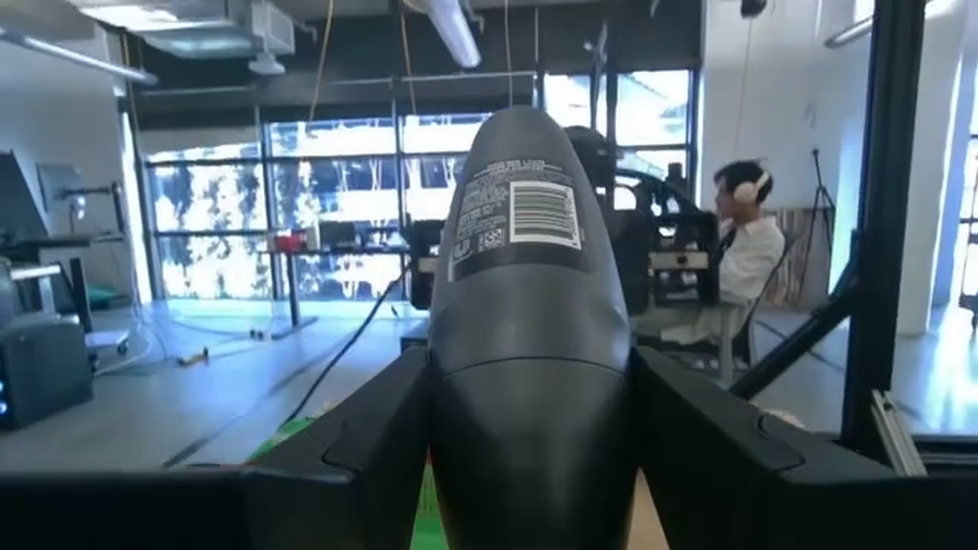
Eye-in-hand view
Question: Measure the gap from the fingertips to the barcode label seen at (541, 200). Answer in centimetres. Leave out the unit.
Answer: 3.7

